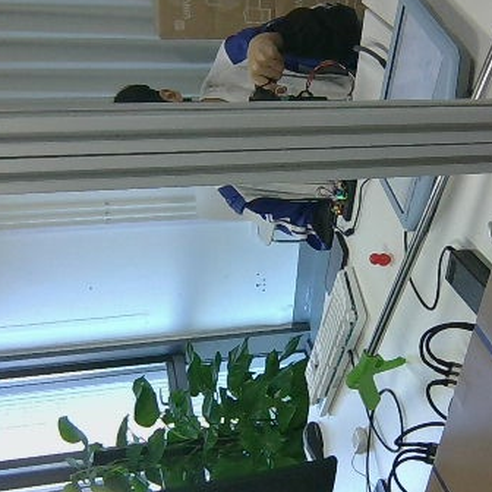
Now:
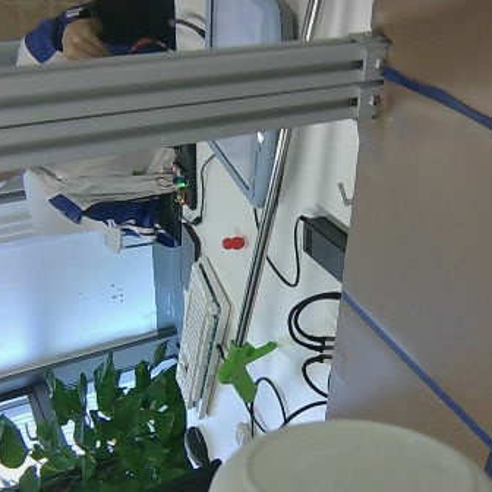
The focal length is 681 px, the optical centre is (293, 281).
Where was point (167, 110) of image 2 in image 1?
[347, 150]
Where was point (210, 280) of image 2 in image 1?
[352, 289]
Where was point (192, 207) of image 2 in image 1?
[347, 218]
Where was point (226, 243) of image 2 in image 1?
[373, 258]
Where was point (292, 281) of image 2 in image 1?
[430, 305]
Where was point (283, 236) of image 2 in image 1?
[428, 261]
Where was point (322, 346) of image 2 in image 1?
[449, 371]
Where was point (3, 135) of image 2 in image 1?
[214, 158]
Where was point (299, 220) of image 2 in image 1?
[446, 249]
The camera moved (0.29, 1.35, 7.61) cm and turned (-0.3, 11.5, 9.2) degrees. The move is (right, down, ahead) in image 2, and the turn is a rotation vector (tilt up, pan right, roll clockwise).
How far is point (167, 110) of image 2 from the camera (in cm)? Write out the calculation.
Match in image 1: (347, 150)
Lens distortion: small
With the camera's turn undone = (347, 150) rotated by (0.3, -11.5, -9.2) degrees = (188, 149)
Disparity in y = 149 − 110 = 39 px
Pixels from centre = 149 − 281 = -132 px
Depth = (focal length × move down − pixels from centre × move ahead) / disparity = (681 × 1.35 − (-132) × 7.61) / 39 = (919.35 − (-1004.52)) / 39 = 1923.87 / 39 = 49.3 cm
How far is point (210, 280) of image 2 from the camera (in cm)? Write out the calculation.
Match in image 1: (352, 289)
Lens distortion: small
With the camera's turn undone = (352, 289) rotated by (0.3, -11.5, -9.2) degrees = (216, 287)
Disparity in y = 287 − 280 = 7 px, too small to triangulate
Depth by eye ≈ 127.3 cm
